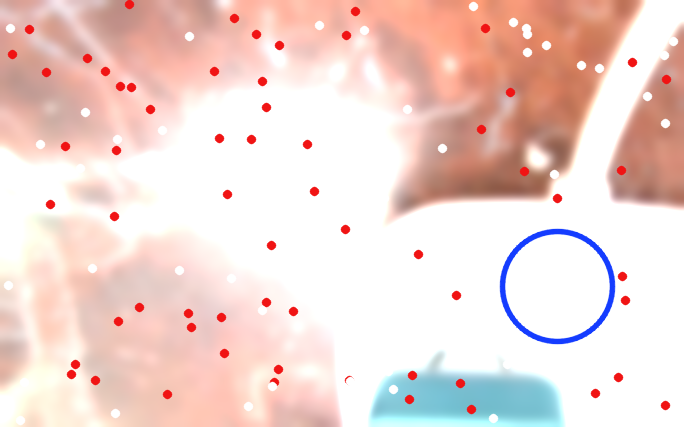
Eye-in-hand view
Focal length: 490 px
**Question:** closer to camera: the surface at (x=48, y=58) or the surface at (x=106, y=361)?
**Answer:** The surface at (x=48, y=58)

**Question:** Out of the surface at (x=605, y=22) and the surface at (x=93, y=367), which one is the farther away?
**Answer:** The surface at (x=93, y=367)

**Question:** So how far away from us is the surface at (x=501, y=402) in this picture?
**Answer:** About 89 mm

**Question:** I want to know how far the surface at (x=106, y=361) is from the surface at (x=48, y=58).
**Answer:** About 86 mm

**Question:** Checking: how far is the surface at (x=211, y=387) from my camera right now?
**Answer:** About 164 mm

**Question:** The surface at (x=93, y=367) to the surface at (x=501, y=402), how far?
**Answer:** About 132 mm

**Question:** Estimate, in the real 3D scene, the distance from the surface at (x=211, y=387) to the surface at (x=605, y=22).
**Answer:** About 146 mm

